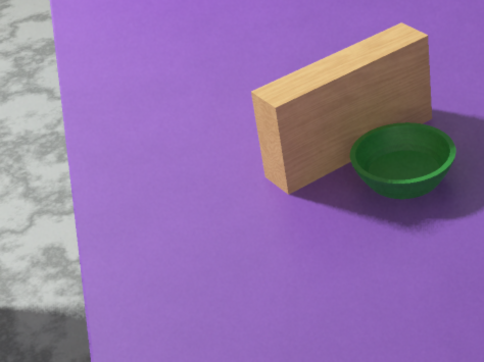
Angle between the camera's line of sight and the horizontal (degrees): 35
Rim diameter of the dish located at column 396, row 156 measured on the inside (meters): 0.067
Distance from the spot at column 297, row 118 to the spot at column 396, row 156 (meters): 0.086
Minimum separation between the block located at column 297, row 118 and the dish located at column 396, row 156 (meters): 0.005
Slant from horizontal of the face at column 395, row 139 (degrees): 64
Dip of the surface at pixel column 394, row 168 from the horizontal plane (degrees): 0
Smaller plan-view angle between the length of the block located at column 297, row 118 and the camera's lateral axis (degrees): 33
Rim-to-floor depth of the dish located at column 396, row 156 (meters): 0.017
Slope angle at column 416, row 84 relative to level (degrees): 90
